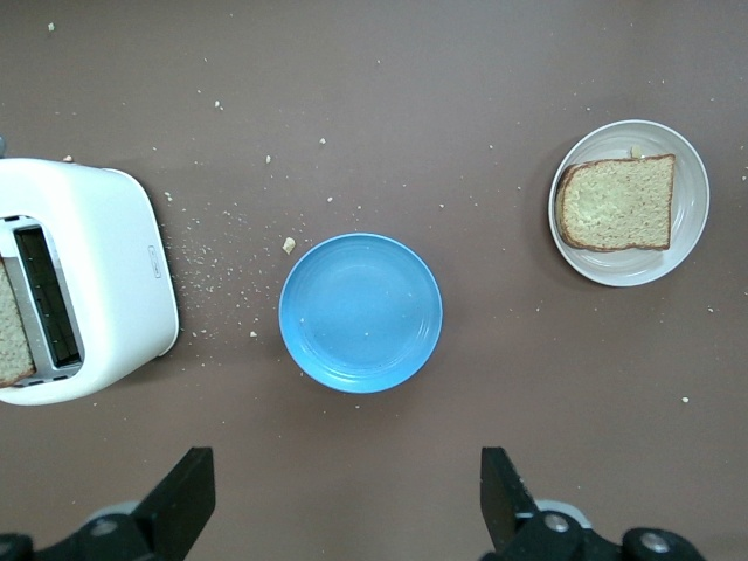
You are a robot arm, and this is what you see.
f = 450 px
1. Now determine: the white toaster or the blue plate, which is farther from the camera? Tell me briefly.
The blue plate, I'd say.
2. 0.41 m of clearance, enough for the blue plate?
yes
